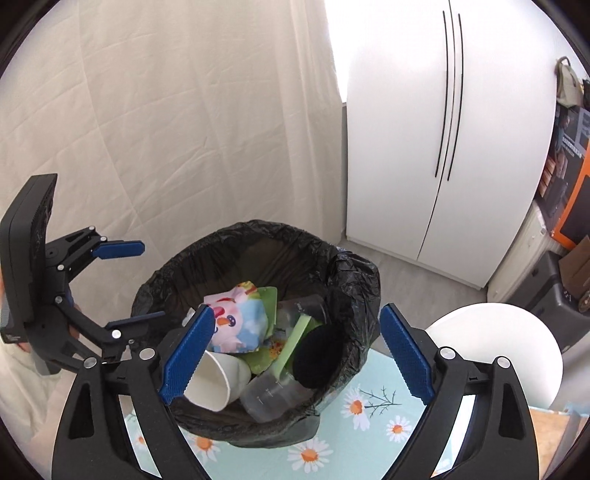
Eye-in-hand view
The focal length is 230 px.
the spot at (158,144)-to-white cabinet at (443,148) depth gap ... 0.390 m
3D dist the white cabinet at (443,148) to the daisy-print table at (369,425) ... 1.014 m
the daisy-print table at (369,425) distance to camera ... 0.231 m
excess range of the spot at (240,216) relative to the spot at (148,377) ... 0.594 m
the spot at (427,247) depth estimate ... 1.138 m
